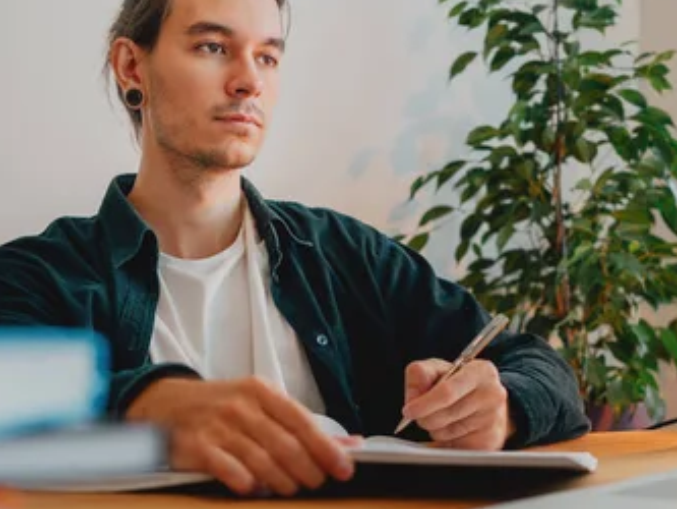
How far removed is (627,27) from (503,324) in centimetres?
256

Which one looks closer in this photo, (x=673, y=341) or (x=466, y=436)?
(x=466, y=436)

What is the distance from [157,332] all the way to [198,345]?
7cm

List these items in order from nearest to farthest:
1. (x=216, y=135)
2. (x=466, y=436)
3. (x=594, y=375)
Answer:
(x=466, y=436), (x=216, y=135), (x=594, y=375)

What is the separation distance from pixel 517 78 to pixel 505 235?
39 cm

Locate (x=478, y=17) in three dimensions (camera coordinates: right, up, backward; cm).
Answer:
(33, 56, -283)

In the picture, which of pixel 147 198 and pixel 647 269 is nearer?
pixel 147 198

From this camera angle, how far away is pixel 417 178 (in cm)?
310

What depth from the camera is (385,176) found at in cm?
313

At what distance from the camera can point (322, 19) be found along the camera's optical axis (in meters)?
3.06

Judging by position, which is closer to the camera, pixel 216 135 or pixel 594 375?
pixel 216 135

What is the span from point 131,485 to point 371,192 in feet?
7.32

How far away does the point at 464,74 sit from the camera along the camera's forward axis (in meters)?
3.27

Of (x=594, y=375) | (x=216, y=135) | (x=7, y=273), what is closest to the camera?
(x=7, y=273)

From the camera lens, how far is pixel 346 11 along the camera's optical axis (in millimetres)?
3089

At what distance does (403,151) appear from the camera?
10.4ft

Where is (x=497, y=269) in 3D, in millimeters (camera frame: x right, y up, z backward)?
(442, -42, -3323)

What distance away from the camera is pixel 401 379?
177cm

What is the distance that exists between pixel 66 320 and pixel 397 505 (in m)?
0.73

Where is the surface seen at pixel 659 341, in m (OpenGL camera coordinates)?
(0.76, -0.20, -2.80)

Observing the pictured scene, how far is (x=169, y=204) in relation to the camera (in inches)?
69.4

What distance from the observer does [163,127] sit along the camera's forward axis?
1825 millimetres

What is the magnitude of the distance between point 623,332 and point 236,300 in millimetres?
1372
